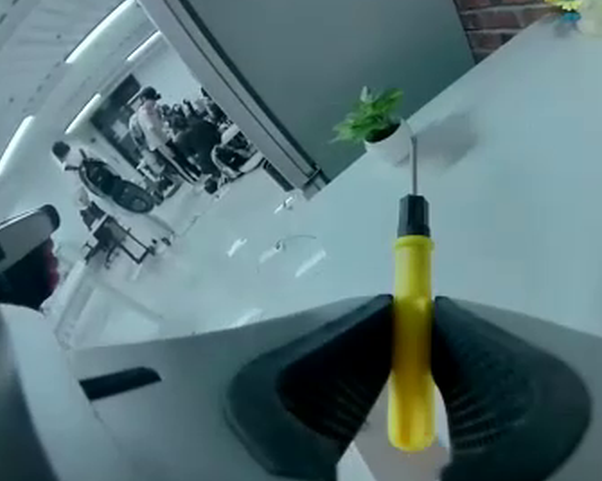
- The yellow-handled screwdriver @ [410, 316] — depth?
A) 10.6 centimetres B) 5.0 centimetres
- A
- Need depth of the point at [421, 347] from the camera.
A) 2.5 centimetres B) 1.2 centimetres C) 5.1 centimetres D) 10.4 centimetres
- D
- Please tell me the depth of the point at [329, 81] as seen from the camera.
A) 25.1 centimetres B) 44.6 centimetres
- B
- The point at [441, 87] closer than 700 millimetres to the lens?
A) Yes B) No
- A
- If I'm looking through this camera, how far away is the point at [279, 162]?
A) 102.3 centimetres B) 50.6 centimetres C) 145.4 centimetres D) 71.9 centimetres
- B
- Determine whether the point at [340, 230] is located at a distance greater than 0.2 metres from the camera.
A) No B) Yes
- B
